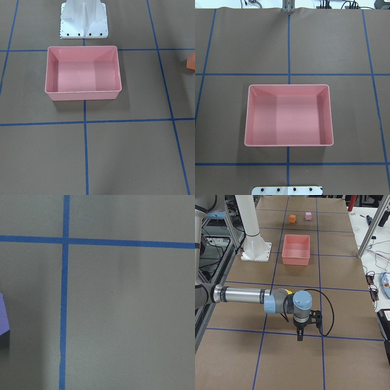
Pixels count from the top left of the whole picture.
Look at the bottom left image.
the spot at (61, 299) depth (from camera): 312 mm
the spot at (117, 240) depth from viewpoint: 321 mm
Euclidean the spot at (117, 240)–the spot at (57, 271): 114 mm
